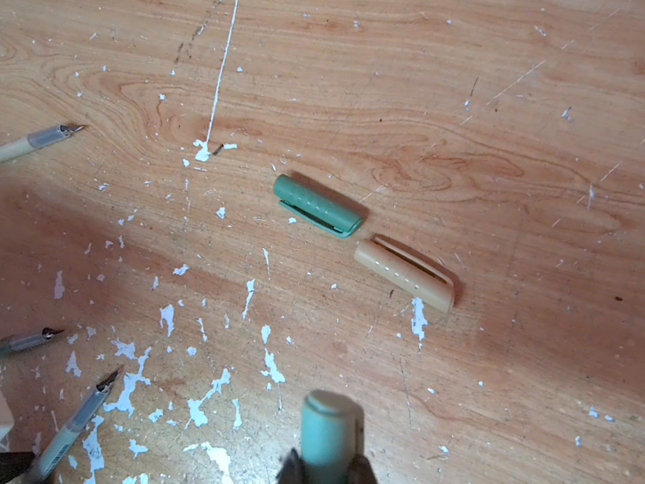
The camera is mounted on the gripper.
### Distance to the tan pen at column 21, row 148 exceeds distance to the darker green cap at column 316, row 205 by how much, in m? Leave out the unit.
0.080

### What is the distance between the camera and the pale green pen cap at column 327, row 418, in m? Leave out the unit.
0.083

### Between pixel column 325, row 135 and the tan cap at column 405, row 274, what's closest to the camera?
tan cap at column 405, row 274

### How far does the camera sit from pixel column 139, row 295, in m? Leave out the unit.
0.260

